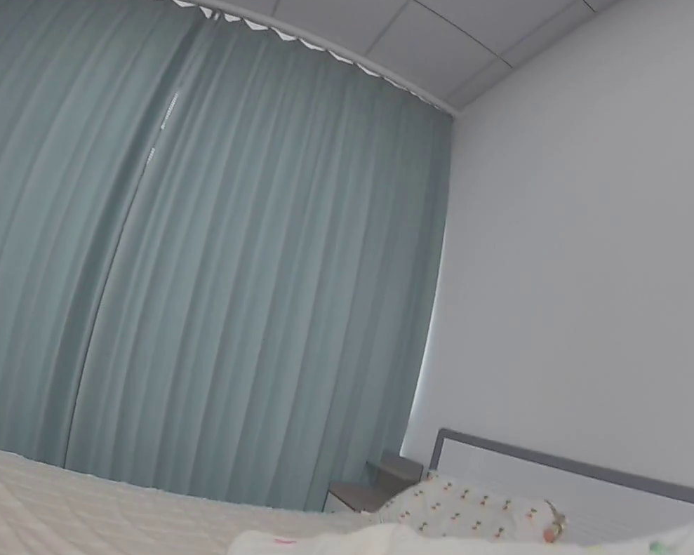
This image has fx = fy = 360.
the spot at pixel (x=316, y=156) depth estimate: 1.96 m
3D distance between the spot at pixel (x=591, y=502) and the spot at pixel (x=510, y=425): 0.46 m
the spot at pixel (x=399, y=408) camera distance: 1.90 m
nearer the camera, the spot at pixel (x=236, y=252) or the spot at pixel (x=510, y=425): the spot at pixel (x=510, y=425)
